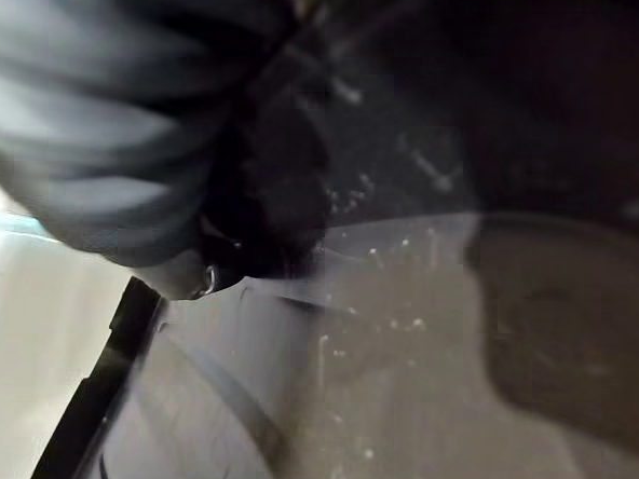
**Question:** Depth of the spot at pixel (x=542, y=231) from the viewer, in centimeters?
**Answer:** 8.0

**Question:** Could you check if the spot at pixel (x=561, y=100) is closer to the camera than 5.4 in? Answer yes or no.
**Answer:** yes

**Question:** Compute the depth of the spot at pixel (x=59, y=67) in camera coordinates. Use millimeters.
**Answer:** 60

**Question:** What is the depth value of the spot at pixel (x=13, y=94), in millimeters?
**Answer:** 62

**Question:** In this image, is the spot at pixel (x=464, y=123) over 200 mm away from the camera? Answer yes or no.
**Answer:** no

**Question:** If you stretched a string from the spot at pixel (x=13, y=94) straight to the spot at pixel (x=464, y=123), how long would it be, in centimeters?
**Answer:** 9.6

